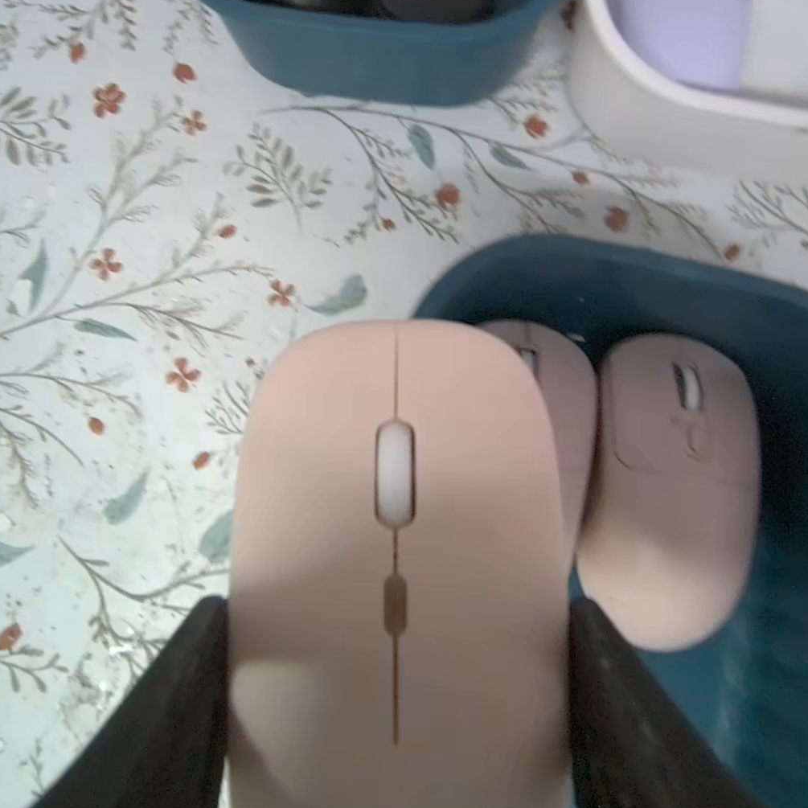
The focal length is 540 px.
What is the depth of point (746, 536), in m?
0.193
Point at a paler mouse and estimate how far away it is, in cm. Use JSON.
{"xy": [401, 568], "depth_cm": 8.6}
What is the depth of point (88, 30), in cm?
28.0
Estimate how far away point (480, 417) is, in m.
0.093
